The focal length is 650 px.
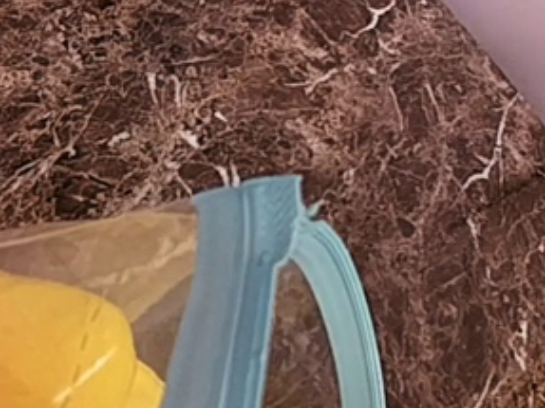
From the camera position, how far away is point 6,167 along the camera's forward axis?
320 mm

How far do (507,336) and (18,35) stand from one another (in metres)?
0.404

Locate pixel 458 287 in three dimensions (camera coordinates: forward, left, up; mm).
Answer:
(463, -137, -60)

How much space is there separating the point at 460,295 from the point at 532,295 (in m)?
0.095

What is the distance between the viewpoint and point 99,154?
1.163 feet

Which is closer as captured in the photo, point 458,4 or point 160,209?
point 160,209

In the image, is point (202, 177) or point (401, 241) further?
point (401, 241)

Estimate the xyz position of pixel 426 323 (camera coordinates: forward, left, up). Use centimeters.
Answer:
(43.0, -10.5, -8.0)

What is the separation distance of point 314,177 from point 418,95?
0.541 ft

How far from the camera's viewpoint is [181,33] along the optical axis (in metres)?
0.430

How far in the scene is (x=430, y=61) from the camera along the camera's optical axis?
1.907 feet

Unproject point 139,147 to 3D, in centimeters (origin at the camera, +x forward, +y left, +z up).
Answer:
(37.1, 7.6, 3.3)

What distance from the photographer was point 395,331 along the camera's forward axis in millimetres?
412

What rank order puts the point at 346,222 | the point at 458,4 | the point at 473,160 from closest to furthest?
the point at 346,222
the point at 473,160
the point at 458,4

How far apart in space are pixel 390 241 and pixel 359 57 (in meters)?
0.165

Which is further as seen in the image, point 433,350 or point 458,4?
point 458,4

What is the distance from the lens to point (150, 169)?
36.8cm

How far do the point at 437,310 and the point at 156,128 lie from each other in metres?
0.227

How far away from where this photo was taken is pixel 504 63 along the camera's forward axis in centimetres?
72.1

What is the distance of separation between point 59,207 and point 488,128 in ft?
1.353

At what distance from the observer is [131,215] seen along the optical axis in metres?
0.291

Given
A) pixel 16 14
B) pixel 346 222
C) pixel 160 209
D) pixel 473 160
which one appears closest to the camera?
pixel 160 209

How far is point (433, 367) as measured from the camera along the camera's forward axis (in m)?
0.417
